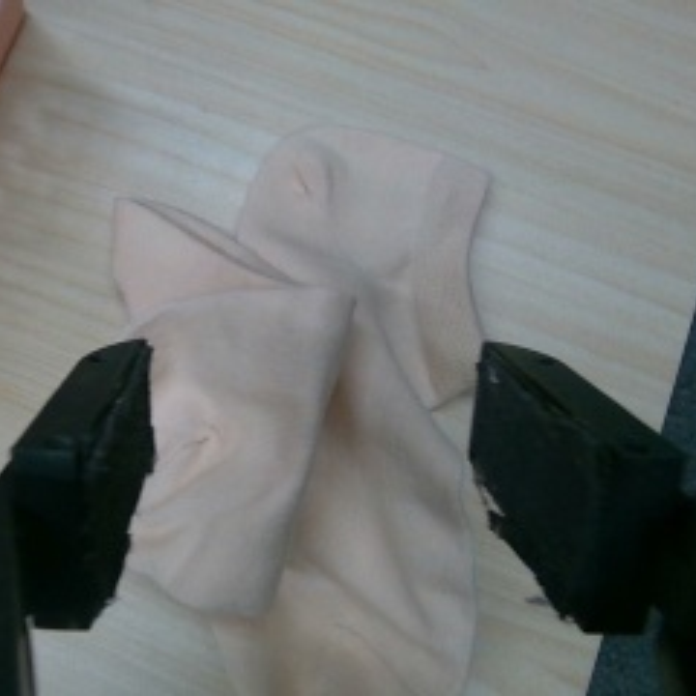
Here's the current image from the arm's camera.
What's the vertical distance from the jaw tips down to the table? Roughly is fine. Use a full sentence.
The tool tip's height over the table is 8 centimetres.
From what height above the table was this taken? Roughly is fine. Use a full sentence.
The camera is 20 centimetres above the table.
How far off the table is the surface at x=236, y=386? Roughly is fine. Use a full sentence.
The surface at x=236, y=386 is 2 centimetres above the table.
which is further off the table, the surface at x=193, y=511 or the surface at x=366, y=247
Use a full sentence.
Of the surface at x=193, y=511 and the surface at x=366, y=247, the surface at x=193, y=511 is higher.
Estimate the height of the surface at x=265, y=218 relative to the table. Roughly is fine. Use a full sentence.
The surface at x=265, y=218 is 0 centimetres above the table.
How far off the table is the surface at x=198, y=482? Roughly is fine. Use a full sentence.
The surface at x=198, y=482 is 2 centimetres above the table.
